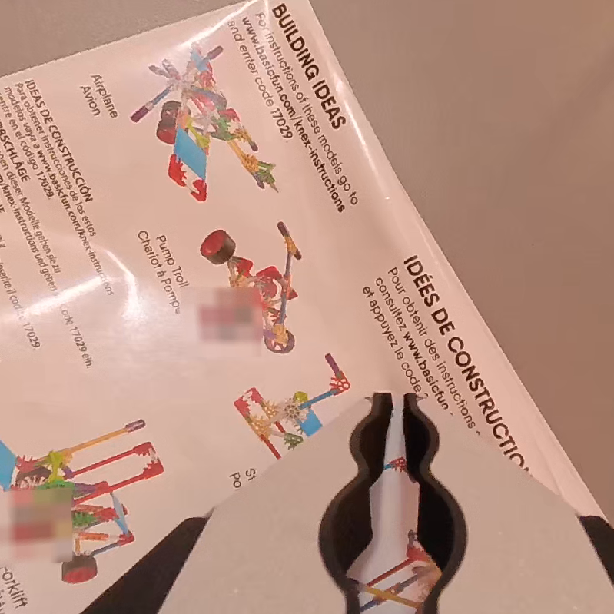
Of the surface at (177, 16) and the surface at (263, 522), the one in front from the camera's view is the surface at (263, 522).
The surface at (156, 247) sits seventeen centimetres from the camera.
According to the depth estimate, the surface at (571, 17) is twenty-three centimetres from the camera.
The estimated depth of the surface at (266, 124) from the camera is nineteen centimetres.
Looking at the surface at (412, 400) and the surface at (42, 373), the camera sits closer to the surface at (412, 400).
